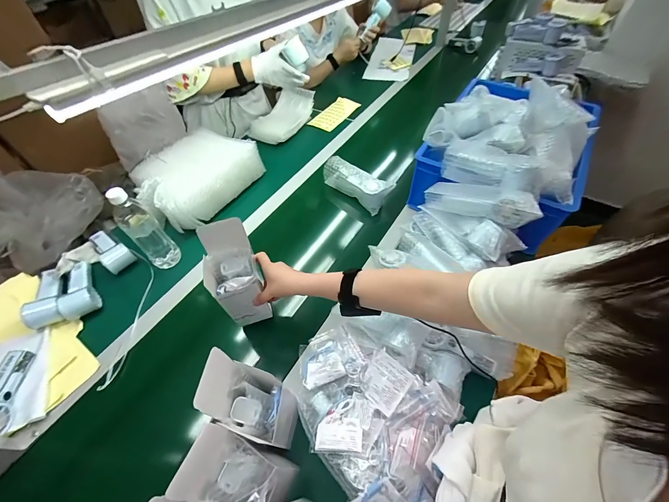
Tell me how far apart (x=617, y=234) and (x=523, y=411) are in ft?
4.446

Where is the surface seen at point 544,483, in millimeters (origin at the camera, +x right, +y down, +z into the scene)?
(147, 163, 209)

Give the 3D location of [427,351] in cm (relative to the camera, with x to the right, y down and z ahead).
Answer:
(16.5, 17.8, 52.9)

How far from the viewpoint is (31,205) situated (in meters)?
1.263

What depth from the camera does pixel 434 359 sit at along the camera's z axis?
0.515 m

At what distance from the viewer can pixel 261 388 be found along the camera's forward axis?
426 mm

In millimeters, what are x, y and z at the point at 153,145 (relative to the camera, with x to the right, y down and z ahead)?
(-801, -468, 1323)

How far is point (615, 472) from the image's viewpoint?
0.179 metres

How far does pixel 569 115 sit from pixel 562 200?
0.698ft

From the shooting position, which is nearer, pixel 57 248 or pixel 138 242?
pixel 138 242

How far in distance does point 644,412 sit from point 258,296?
0.479 m

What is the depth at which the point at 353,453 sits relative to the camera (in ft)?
1.401

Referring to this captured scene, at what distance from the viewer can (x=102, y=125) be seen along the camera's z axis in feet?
4.723

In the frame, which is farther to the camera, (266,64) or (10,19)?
(10,19)

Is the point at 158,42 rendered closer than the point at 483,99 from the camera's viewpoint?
Yes

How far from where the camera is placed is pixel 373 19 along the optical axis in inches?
46.26

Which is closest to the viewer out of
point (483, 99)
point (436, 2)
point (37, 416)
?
point (37, 416)

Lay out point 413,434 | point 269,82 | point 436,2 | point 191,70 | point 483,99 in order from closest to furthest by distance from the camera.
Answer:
point 413,434 → point 483,99 → point 191,70 → point 269,82 → point 436,2

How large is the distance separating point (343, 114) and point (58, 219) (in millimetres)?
1181

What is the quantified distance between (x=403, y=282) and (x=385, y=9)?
120.0cm

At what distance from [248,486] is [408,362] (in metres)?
0.273

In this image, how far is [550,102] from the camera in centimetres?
71.0

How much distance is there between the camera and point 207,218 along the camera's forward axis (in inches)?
31.17
